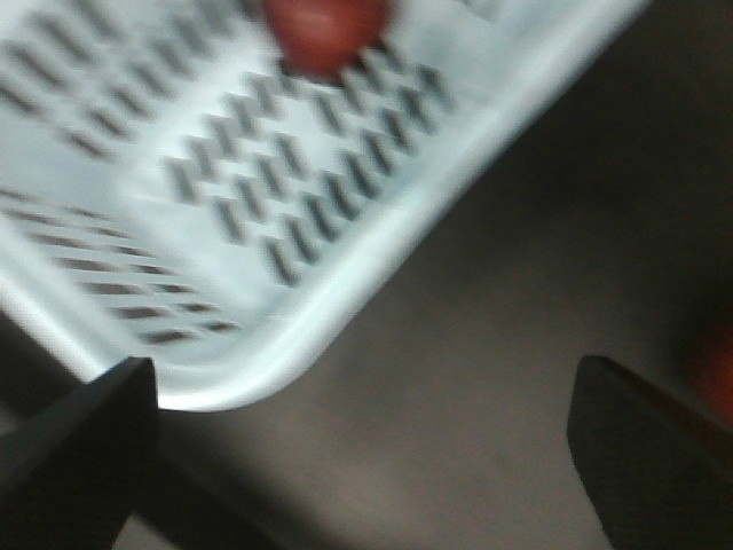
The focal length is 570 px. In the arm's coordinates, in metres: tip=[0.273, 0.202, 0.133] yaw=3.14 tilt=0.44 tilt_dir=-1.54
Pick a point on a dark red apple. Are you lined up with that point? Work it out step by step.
Dark red apple: pixel (322, 34)
Spot straight below the gripper: (364, 330)
Error right in the picture ~ -0.025 m
Error up in the picture ~ 0.161 m
Picture right, in the arm's axes = (cos(yaw), sin(yaw)) = (cos(3.14), sin(3.14)) = (-1.000, 0.002)
Picture up, in the arm's axes = (-sin(yaw), cos(yaw)) = (-0.002, -1.000)
Move = error right * picture right + error up * picture up = -0.025 * (-1.000, 0.002) + 0.161 * (-0.002, -1.000) = (0.025, -0.161) m
Target = tip + move = (0.273, 0.202) + (0.025, -0.161) = (0.298, 0.041) m
Distance to move = sqrt(0.025**2 + (-0.161)**2) = 0.163 m
Lined up (within 0.02 m)? 0.163 >= 0.02, so no
